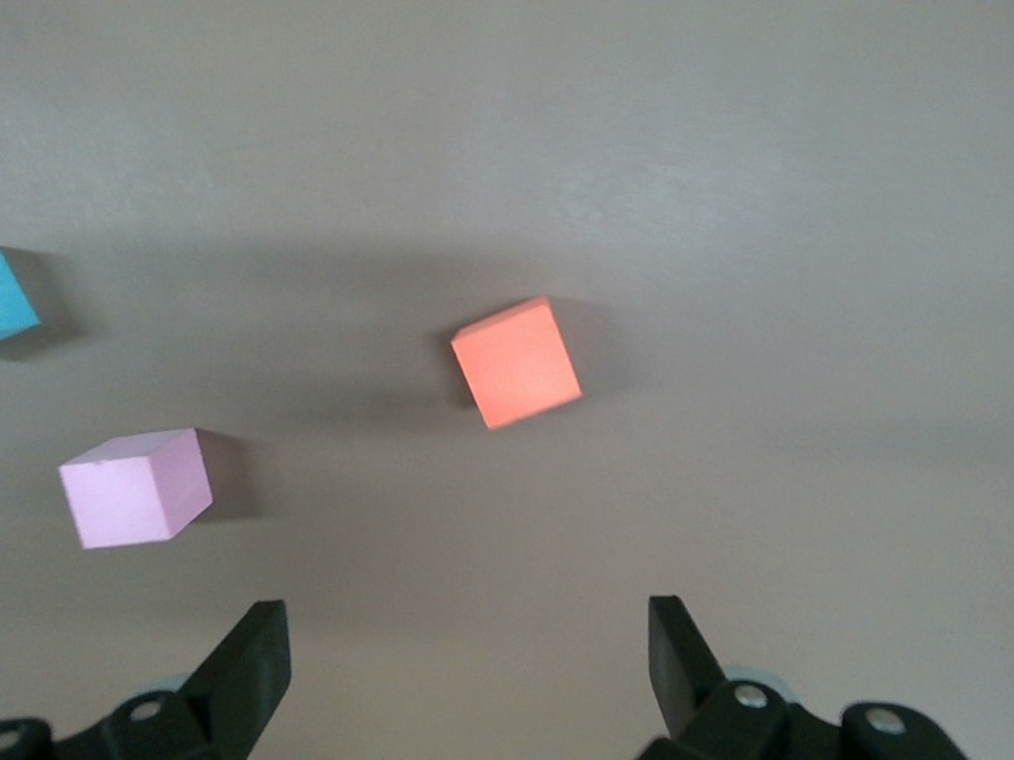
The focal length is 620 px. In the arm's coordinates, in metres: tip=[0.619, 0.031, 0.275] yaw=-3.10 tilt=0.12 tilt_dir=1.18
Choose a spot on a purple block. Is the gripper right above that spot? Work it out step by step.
Purple block: pixel (135, 490)
Where the gripper would land: (508, 399)
Gap right in the image ≈ -0.243 m
Gap up in the image ≈ -0.060 m
Image right, in the arm's axes = (cos(yaw), sin(yaw)) = (cos(-3.10), sin(-3.10)) = (-0.999, -0.042)
Image up, in the arm's axes = (-sin(yaw), cos(yaw)) = (0.042, -0.999)
Move = gap right · image right + gap up · image up = -0.243 · (-0.999, -0.042) + (-0.060) · (0.042, -0.999) = (0.240, 0.070) m
Goal = tip + move = (0.619, 0.031) + (0.240, 0.070) = (0.859, 0.101) m
Length of the move = √(0.240² + 0.070²) = 0.250 m
Lined up (within 0.02 m)? 0.250 ≥ 0.02, so no
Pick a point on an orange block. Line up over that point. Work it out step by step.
Orange block: pixel (512, 355)
Where the gripper would land: (508, 399)
Gap right in the image ≈ 0.003 m
Gap up in the image ≈ 0.027 m
Image right, in the arm's axes = (cos(yaw), sin(yaw)) = (cos(-3.10), sin(-3.10)) = (-0.999, -0.042)
Image up, in the arm's axes = (-sin(yaw), cos(yaw)) = (0.042, -0.999)
Move = gap right · image right + gap up · image up = 0.003 · (-0.999, -0.042) + 0.027 · (0.042, -0.999) = (-0.002, -0.027) m
Goal = tip + move = (0.619, 0.031) + (-0.002, -0.027) = (0.617, 0.004) m
Length of the move = √((-0.002)² + (-0.027)²) = 0.027 m
Lined up before the move (within 0.02 m)? 0.027 ≥ 0.02, so no
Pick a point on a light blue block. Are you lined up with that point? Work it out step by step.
Light blue block: pixel (19, 315)
Where the gripper would land: (508, 399)
Gap right in the image ≈ -0.336 m
Gap up in the image ≈ 0.049 m
Image right, in the arm's axes = (cos(yaw), sin(yaw)) = (cos(-3.10), sin(-3.10)) = (-0.999, -0.042)
Image up, in the arm's axes = (-sin(yaw), cos(yaw)) = (0.042, -0.999)
Move = gap right · image right + gap up · image up = -0.336 · (-0.999, -0.042) + 0.049 · (0.042, -0.999) = (0.338, -0.035) m
Goal = tip + move = (0.619, 0.031) + (0.338, -0.035) = (0.957, -0.004) m
Length of the move = √(0.338² + (-0.035)²) = 0.340 m
Lined up (within 0.02 m)? 0.340 ≥ 0.02, so no
